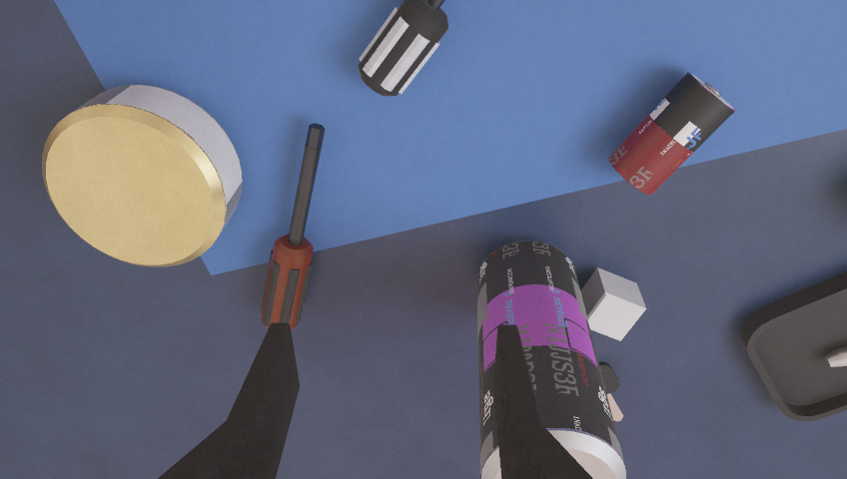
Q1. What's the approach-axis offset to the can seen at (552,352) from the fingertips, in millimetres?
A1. 88

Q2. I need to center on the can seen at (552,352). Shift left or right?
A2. right

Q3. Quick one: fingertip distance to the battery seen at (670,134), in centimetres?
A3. 19

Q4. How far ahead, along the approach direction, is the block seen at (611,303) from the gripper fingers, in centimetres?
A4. 15

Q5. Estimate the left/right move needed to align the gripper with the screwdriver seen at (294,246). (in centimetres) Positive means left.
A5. +6

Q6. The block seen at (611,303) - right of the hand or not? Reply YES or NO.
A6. YES

